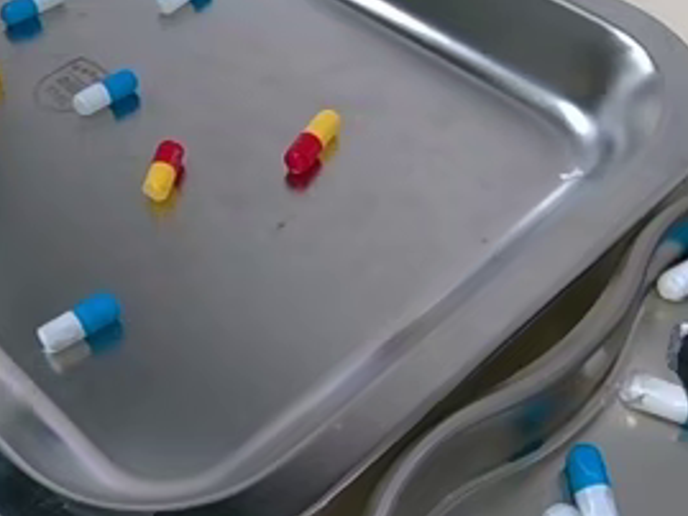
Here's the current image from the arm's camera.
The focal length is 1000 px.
What depth would a depth sensor at the camera report for point (461, 80)? Report lengths in inches. Format: JSON
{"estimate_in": 11.5}
whats closer to the camera point (216, 70) or point (228, 220)
Format: JSON
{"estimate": "point (228, 220)"}
What depth does the camera see point (533, 514) at? Report lengths in inches. Format: JSON
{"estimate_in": 7.8}
Depth of point (154, 453) from the viewer? Report lengths in inches. Format: JSON
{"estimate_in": 8.1}
distance from camera to point (507, 80)? Report lengths in inches. Format: JSON
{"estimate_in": 11.5}
How far is point (216, 70) from point (154, 453)? Report lengths in inches. Format: JSON
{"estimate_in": 5.2}
Please estimate how far point (228, 220) lies from point (461, 80). Report lengths in inches. Format: JSON
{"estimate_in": 3.3}
